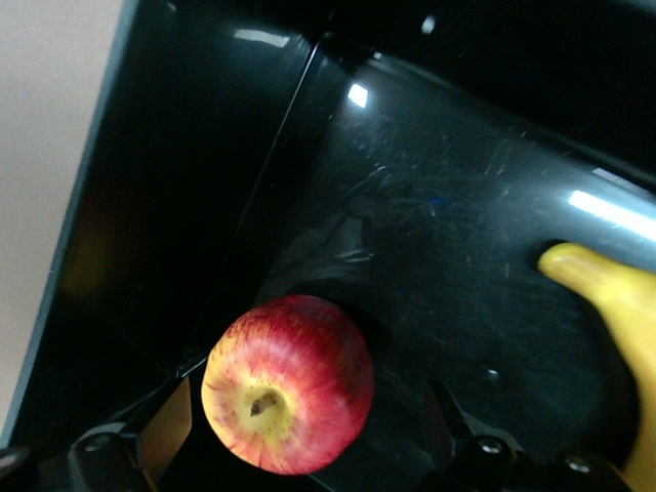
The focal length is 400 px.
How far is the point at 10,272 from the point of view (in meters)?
0.280

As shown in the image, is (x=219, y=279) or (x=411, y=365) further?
(x=219, y=279)

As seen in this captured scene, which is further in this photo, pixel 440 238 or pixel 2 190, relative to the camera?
pixel 2 190

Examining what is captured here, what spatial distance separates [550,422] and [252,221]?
17.6 centimetres

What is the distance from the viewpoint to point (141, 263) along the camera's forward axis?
0.162 meters

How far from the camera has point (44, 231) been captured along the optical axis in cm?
26.4

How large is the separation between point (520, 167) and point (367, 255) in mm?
79

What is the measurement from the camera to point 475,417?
19.4 cm

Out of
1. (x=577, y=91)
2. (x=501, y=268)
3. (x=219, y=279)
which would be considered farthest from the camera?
(x=219, y=279)

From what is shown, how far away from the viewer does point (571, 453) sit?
0.322ft

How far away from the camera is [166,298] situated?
0.191m

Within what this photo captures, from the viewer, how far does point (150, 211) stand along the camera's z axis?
15.0cm

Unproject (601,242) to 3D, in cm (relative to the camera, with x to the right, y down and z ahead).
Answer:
(11.5, -0.3, 16.7)

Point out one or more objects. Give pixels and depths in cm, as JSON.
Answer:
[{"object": "box floor", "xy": [461, 205], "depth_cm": 18.1}, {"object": "apple", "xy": [288, 384], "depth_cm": 14.8}]

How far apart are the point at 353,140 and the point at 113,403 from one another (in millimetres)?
176

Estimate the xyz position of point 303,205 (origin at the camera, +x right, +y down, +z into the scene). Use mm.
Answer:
(-14, -23, 203)

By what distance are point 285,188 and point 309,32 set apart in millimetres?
73

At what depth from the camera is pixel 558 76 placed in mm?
129
